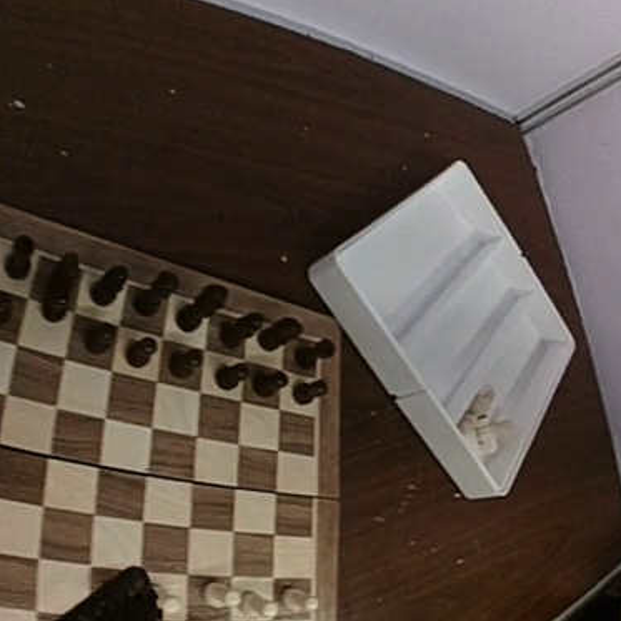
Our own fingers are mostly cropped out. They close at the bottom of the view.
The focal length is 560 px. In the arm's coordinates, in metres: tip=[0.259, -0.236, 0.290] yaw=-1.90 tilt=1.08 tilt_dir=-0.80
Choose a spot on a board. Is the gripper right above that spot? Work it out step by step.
Board: at (65, 465)
Going straight down, the gripper lands at: (89, 568)
Gap right in the picture: about -0.028 m
Gap up in the picture: about 0.057 m
Picture right, in the arm's axes = (cos(yaw), sin(yaw)) = (cos(-1.90), sin(-1.90)) = (-0.323, -0.946)
Picture up, in the arm's axes = (-sin(yaw), cos(yaw)) = (0.946, -0.323)
Move = gap right * picture right + gap up * picture up = -0.028 * (-0.323, -0.946) + 0.057 * (0.946, -0.323) = (0.063, 0.008) m
New position = tip + move = (0.259, -0.236) + (0.063, 0.008) = (0.322, -0.228) m
Length of the move = sqrt(0.063^2 + 0.008^2) = 0.064 m
Lined up (within 0.02 m)? 0.064 >= 0.02, so no
